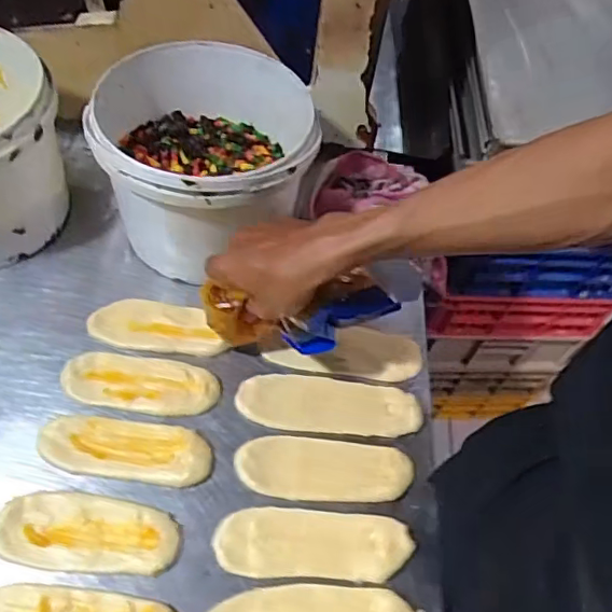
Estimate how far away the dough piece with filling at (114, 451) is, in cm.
55.8
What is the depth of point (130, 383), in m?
0.593
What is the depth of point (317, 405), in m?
0.595
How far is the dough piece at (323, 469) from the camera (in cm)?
56.8
